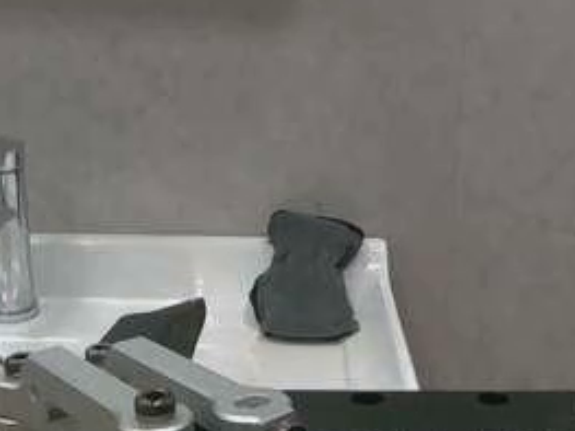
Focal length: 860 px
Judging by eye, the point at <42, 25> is 36in from the camera.
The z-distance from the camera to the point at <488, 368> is 41in.
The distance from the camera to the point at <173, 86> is 37in.
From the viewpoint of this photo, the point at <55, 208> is 39in away.
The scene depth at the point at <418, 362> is 41in.
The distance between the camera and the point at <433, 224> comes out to 39in.
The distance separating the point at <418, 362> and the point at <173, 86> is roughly 17in.
